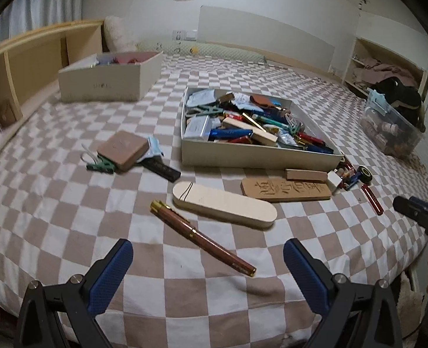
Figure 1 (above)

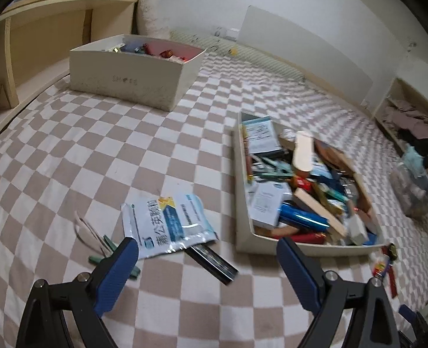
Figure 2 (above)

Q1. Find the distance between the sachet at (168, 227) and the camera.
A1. 0.178 m

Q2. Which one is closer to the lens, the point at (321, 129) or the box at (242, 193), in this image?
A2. the box at (242, 193)

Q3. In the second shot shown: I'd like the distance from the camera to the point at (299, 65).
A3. 0.999 m

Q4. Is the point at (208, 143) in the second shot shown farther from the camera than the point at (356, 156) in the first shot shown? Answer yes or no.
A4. no

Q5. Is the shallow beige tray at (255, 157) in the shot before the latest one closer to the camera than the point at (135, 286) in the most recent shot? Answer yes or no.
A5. no

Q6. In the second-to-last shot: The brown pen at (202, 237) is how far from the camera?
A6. 0.181 m

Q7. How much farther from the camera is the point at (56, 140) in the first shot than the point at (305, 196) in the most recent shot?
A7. 0.049 m

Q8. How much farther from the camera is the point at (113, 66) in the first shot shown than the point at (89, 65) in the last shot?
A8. 0.085 m

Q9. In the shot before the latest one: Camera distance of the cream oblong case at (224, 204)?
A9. 0.214 m

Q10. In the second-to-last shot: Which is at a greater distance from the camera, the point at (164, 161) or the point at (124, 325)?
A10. the point at (164, 161)

